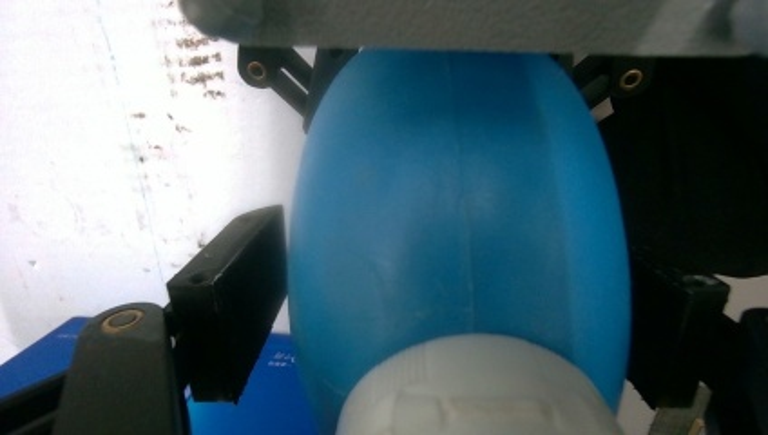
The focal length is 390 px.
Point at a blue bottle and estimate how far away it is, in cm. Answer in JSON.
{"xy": [457, 231], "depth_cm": 5.8}
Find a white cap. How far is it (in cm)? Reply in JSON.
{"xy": [473, 385], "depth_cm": 4.9}
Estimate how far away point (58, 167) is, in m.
0.29
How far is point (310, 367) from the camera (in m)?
0.07
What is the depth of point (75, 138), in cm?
28.5
